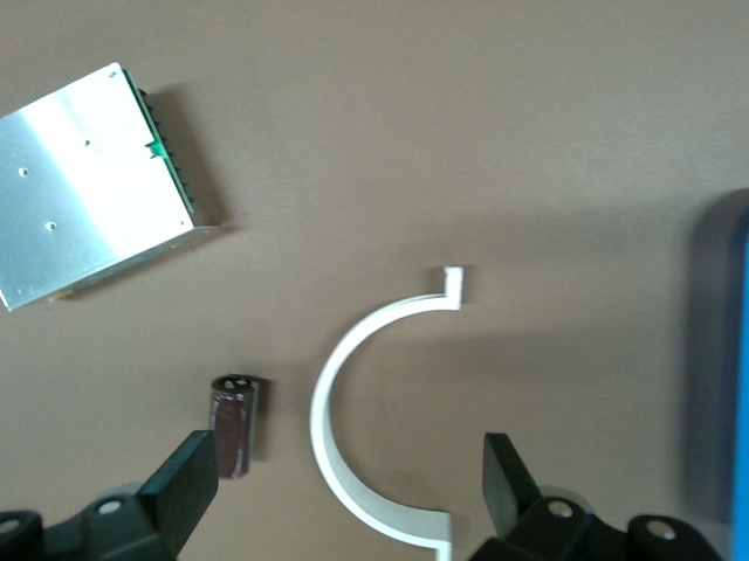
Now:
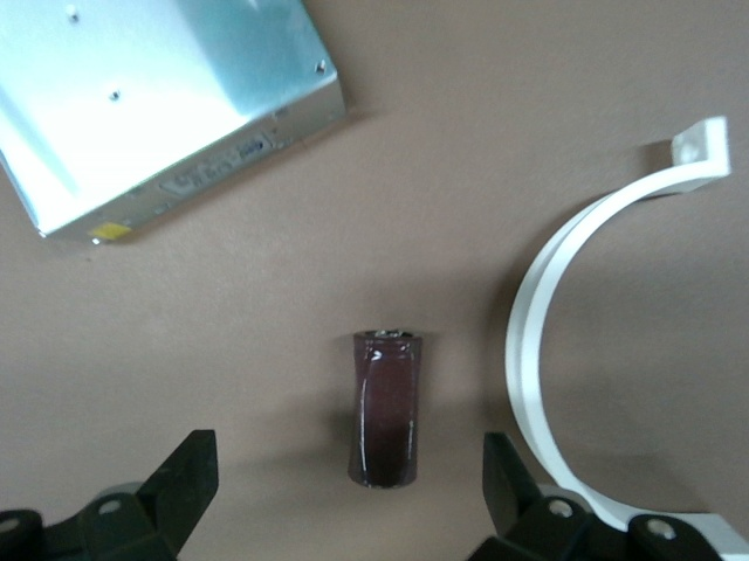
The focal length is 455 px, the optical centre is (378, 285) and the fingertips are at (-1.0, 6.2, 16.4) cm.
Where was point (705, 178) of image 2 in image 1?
[445, 308]
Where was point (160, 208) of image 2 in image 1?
[93, 281]
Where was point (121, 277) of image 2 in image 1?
[69, 322]
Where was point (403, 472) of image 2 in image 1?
[236, 472]
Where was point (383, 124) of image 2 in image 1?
[247, 235]
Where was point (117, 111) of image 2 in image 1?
[52, 235]
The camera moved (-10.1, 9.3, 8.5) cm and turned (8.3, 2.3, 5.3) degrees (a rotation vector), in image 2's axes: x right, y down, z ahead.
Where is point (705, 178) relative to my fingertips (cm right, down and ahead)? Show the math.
Match in image 1: (445, 308)
Lens distortion: small
Without the rotation = (445, 308) rotated by (-8.3, -2.3, -5.3) degrees = (432, 369)
Disparity in x = 432 - 705 = -273 px
Pixels from centre = 432 - 378 = 54 px
Depth = (focal length * move right - pixels from centre * move ahead) / disparity = (455 * (-10.1) - 54 * 8.5) / (-273) = (-4595.5 - 459) / (-273) = -5054.5 / (-273) = 18.5 cm
Right of the camera: about 13.5 cm
Down from the camera: about -4.4 cm
Offset = (right, down, depth) - fingertips = (13.5, -4.4, 18.5) - (-1.0, 6.2, 16.4) = (14.5, -10.6, 2.1) cm
Between the fingers? no
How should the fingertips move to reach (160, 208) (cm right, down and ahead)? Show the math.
Match in image 1: (93, 281)
Lens distortion: small
Without the rotation = (93, 281) rotated by (-8.3, -2.3, -5.3) degrees = (67, 376)
Disparity in y = 376 - 208 = 168 px
Pixels from centre = 376 - 285 = 91 px
Depth = (focal length * move down - pixels from centre * move ahead) / disparity = (455 * 9.3 - 91 * 8.5) / 168 = (4231.5 - 773.5) / 168 = 3458 / 168 = 20.6 cm
Right of the camera = (x - centre x) * depth / focal length = (160 - 378) * 20.6 / 455 = -9.9 cm
Down from the camera = (y - centre y) * depth / focal length = (208 - 285) * 20.6 / 455 = -3.5 cm
Offset = (right, down, depth) - fingertips = (-9.9, -3.5, 20.6) - (-1.0, 6.2, 16.4) = (-8.9, -9.7, 4.2) cm
Between the fingers? no
